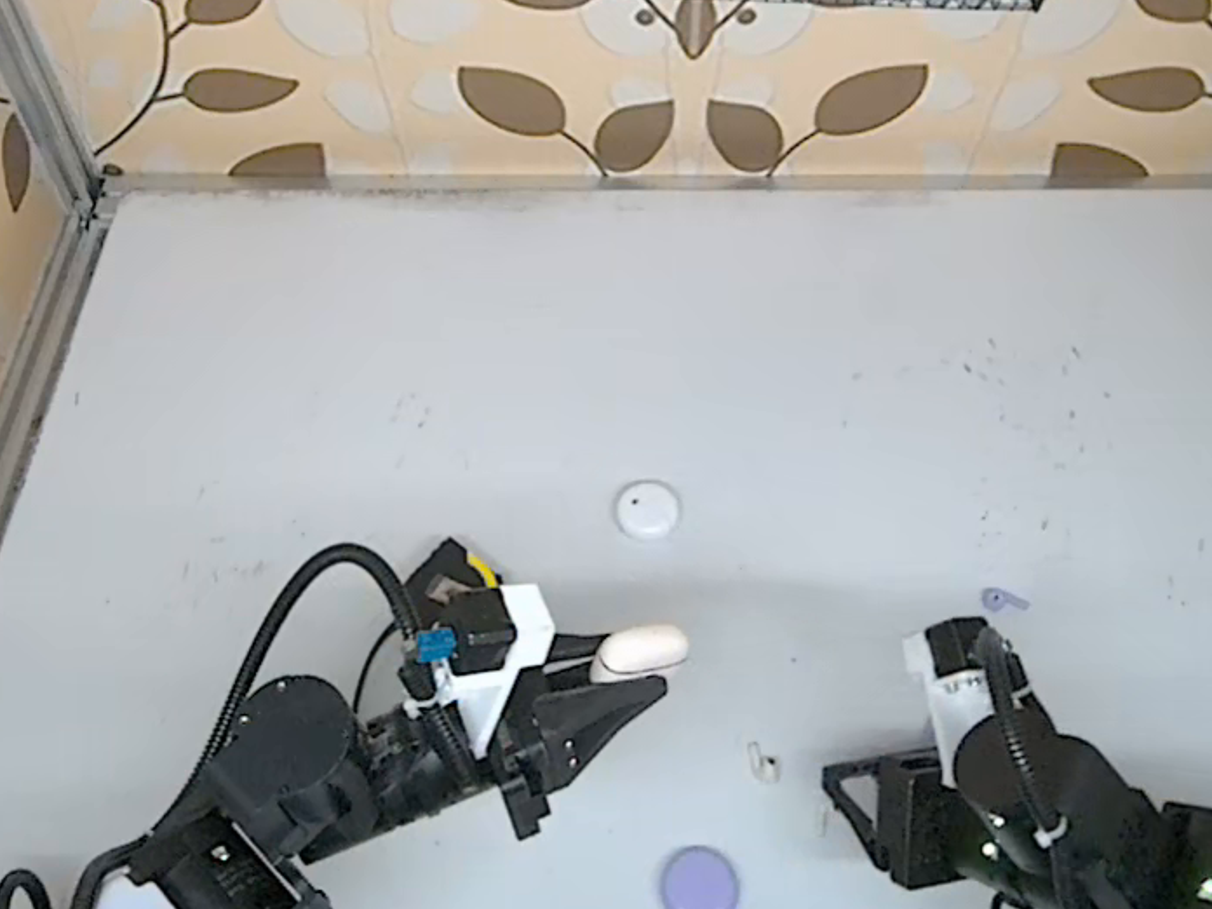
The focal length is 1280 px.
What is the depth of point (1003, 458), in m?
1.045
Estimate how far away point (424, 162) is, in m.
1.255
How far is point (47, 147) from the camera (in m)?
1.204
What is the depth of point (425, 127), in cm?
121.4
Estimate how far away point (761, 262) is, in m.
1.240
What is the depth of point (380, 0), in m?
1.101
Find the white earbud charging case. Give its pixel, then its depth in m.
(646, 509), 0.984 m
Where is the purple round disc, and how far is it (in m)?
(699, 888), 0.817 m
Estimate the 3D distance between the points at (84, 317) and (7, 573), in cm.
24.5
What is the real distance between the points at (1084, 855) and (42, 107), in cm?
104.4
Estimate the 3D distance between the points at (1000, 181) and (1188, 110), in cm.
17.8
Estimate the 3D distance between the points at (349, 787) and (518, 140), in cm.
74.8
